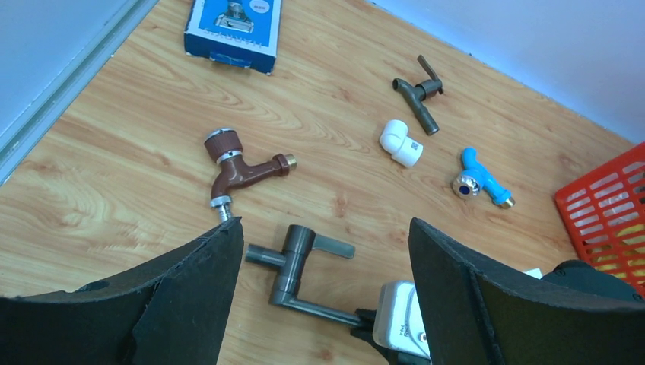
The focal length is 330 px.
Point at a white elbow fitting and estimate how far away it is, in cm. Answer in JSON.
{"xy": [401, 141], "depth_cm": 45.0}
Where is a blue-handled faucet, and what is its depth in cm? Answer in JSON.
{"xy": [480, 177], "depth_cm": 47.4}
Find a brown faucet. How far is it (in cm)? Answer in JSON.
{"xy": [236, 171], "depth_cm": 36.1}
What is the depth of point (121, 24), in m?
0.424
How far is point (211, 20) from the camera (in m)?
0.425
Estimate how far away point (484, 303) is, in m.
0.079
